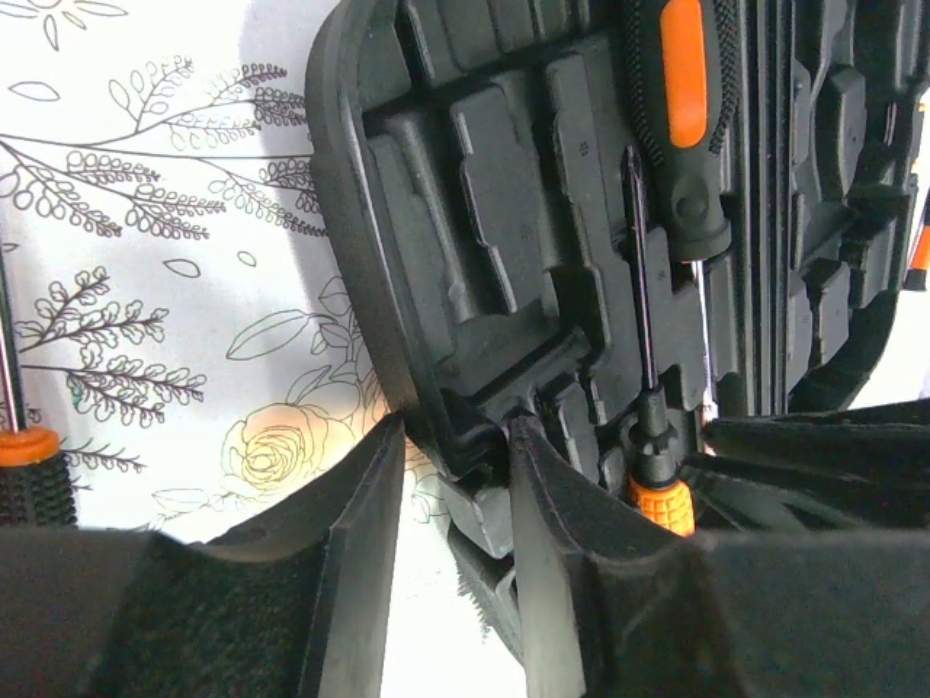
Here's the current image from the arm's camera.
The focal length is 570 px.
Operator: How far do I need to slide sideways to line up with the small screwdriver at [660, 495]?
Robot: 0.074 m to the right to line up with the small screwdriver at [660, 495].
Operator: Where's the orange-and-black handle at [683, 57] relative to the claw, left or right?
Robot: Right!
